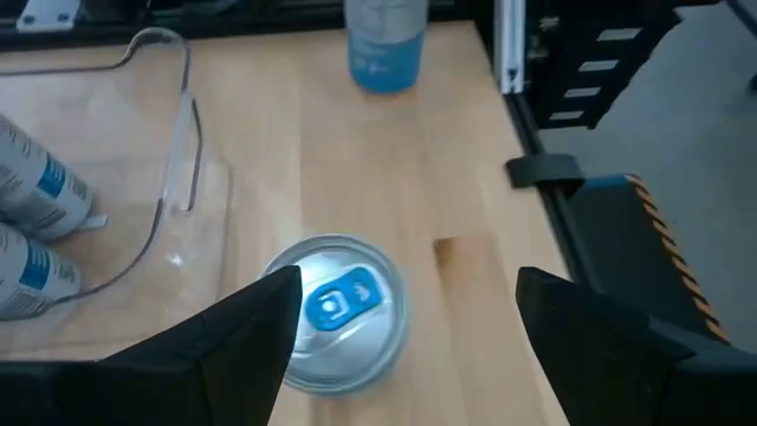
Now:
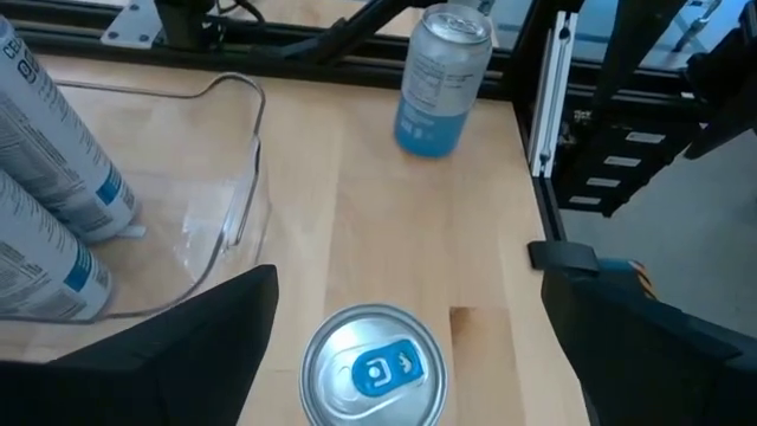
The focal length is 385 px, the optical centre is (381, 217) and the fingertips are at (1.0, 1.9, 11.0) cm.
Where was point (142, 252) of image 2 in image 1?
[107, 241]
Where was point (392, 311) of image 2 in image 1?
[343, 242]
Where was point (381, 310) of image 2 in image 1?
[332, 242]
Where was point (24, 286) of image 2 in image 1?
out of view
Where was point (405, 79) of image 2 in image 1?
[346, 9]
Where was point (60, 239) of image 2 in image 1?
[3, 239]
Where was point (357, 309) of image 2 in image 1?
[306, 245]
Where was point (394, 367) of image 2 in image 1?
[350, 298]
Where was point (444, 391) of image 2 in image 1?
[407, 312]
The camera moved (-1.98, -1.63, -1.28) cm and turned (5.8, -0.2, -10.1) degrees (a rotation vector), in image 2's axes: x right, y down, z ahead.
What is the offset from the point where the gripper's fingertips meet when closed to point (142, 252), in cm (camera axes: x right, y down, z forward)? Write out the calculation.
Match in image 1: (107, 241)
Lens distortion: small
Without the rotation = (107, 241) rotated by (-5.8, 0.2, 10.1) degrees = (104, 231)
Disparity in x = 104 - 142 = -38 px
Pixels from centre = 104 - 381 = -277 px
Depth = (focal length · move right - pixels from centre · move ahead) / disparity = (385 · (-1.98) - (-277) · (-1.28)) / (-38) = (-762.3 - 354.56) / (-38) = -1116.86 / (-38) = 29.4 cm
Right of the camera ≈ -18.4 cm
Down from the camera ≈ 2.8 cm
Offset = (right, down, depth) - fingertips = (-18.4, 2.8, 29.4) - (1.0, 1.9, 11.0) = (-19.4, 0.9, 18.4) cm
Between the fingers? no
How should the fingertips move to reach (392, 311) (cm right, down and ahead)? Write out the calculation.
Match in image 1: (343, 242)
Lens distortion: small
Without the rotation = (343, 242) rotated by (-5.8, 0.2, 10.1) degrees = (337, 274)
Disparity in x = 337 - 392 = -55 px
Pixels from centre = 337 - 381 = -44 px
Depth = (focal length · move right - pixels from centre · move ahead) / disparity = (385 · (-1.98) - (-44) · (-1.28)) / (-55) = (-762.3 - 56.32) / (-55) = -818.62 / (-55) = 14.9 cm
Right of the camera = (x - centre x) · depth / focal length = (392 - 381) · 14.9 / 385 = 0.4 cm
Down from the camera = (y - centre y) · depth / focal length = (311 - 217) · 14.9 / 385 = 3.6 cm
Offset = (right, down, depth) - fingertips = (0.4, 3.6, 14.9) - (1.0, 1.9, 11.0) = (-0.6, 1.7, 3.9) cm
Between the fingers? no
